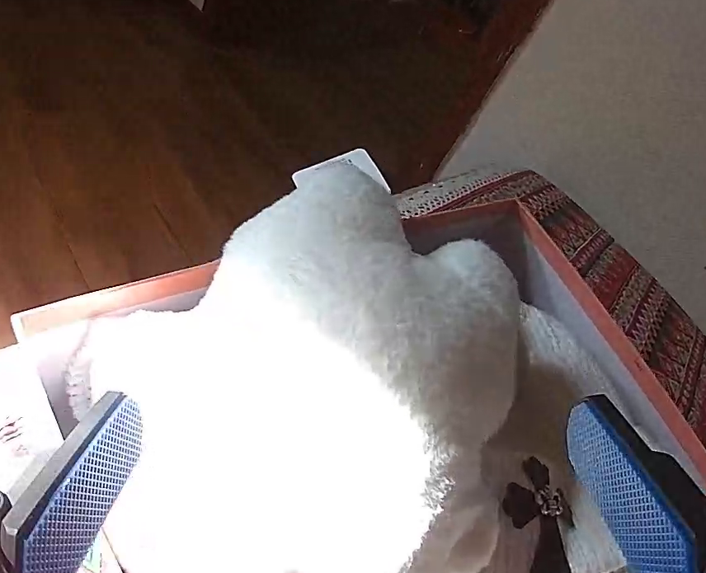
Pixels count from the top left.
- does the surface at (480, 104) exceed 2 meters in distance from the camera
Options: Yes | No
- No
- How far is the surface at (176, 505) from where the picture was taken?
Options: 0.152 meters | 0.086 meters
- 0.152 meters
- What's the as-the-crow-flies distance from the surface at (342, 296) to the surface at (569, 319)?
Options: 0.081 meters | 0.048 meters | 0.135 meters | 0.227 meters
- 0.227 meters
